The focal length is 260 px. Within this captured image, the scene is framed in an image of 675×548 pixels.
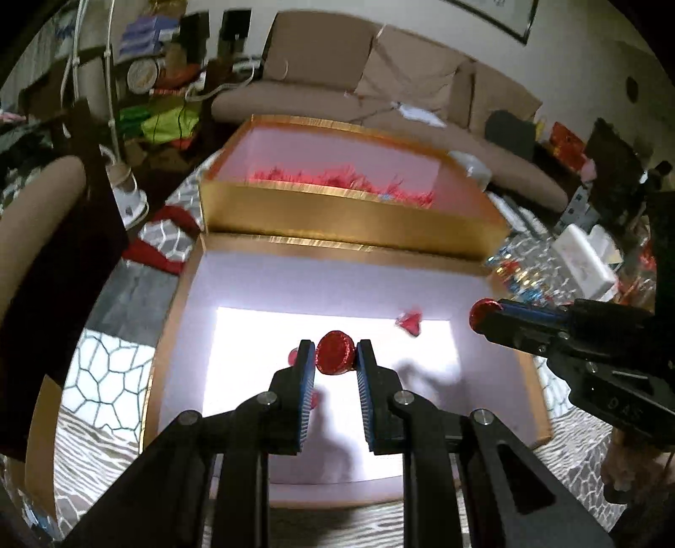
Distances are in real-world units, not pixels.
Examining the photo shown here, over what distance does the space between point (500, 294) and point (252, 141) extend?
0.971 ft

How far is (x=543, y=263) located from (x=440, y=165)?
1.154ft

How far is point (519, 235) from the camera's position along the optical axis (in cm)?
46.6

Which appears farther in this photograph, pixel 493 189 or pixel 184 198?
pixel 493 189

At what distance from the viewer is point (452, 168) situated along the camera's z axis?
267mm

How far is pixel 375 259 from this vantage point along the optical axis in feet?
0.630

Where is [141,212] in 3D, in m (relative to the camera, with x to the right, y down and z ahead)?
(-0.807, -0.290, 0.825)

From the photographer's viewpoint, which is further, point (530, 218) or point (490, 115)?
point (490, 115)

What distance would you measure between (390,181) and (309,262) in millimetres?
182

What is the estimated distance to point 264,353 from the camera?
213mm

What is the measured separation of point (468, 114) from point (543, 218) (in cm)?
73.9

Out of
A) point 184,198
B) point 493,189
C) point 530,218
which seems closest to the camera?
point 184,198

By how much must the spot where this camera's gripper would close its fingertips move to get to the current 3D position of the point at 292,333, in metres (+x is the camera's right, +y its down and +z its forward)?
(-0.040, 0.011, 0.100)

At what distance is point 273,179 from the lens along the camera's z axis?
0.273 metres

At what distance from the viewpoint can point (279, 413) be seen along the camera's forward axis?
0.072 metres

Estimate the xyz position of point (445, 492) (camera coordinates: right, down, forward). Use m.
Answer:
(0.024, 0.047, 0.040)

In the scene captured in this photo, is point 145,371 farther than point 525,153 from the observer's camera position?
No

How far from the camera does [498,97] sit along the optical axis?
1.020 metres

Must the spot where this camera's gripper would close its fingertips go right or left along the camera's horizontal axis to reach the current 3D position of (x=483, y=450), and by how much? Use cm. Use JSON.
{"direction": "right", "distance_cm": 3.8}

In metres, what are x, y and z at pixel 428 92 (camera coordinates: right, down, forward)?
(0.483, -1.003, 1.045)

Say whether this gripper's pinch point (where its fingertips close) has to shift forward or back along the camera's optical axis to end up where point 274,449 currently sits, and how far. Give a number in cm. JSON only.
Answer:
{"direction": "back", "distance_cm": 6.8}

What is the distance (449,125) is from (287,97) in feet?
2.573

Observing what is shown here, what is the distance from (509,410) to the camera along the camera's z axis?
0.523ft

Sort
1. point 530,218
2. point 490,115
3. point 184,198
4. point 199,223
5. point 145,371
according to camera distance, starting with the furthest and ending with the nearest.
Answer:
point 490,115 > point 530,218 > point 184,198 > point 199,223 > point 145,371

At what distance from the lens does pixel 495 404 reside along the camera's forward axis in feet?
0.583

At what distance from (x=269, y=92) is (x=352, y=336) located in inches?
43.18

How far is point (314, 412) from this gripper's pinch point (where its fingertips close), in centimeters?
9.2
